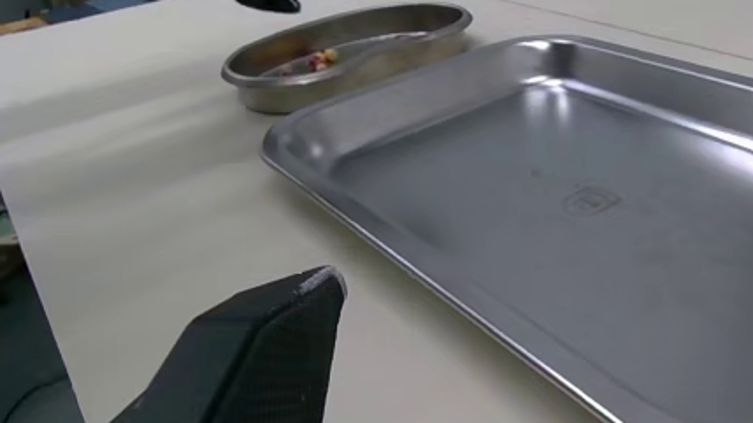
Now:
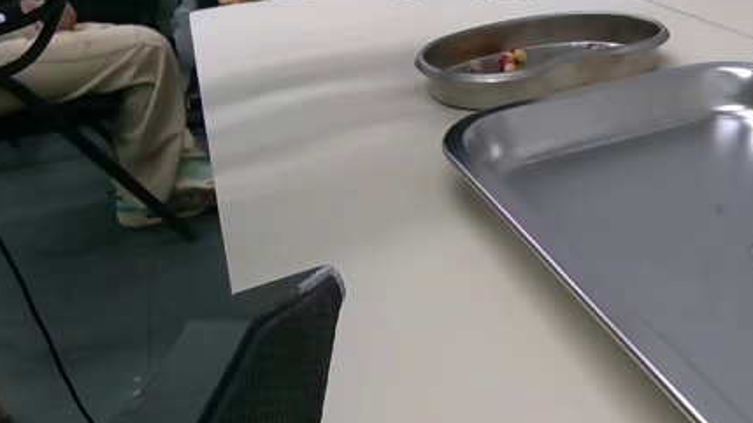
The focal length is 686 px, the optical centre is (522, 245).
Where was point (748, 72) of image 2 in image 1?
[548, 44]
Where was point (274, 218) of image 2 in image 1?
[90, 252]
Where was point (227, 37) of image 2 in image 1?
[4, 71]
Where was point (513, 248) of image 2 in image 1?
[347, 240]
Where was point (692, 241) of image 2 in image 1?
[515, 205]
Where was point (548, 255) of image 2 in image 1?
[379, 238]
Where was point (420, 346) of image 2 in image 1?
hidden
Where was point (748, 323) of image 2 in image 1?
[573, 269]
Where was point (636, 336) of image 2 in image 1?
[469, 295]
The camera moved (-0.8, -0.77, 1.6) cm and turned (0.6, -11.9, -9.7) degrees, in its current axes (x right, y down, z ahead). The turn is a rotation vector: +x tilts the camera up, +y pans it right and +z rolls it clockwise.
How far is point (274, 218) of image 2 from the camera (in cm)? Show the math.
Match in image 1: (90, 252)
Lens distortion: small
With the camera's turn undone = (90, 252) rotated by (-0.6, 11.9, 9.7) degrees = (272, 204)
Parallax in y = 204 - 218 = -14 px
Pixels from centre = 204 - 245 = -41 px
Depth = (focal length · move down - pixels from centre · move ahead) / parallax = (686 · (-0.77) - (-41) · 1.6) / (-14) = (-528.22 - (-65.6)) / (-14) = -462.62 / (-14) = 33.0 cm
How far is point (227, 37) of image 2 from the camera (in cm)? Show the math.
Match in image 1: (4, 71)
Lens distortion: small
With the camera's turn undone = (4, 71) rotated by (-0.6, 11.9, 9.7) degrees = (231, 34)
Parallax in x = 231 - 227 = 4 px, too small to triangulate
Depth by eye ≈ 61.8 cm
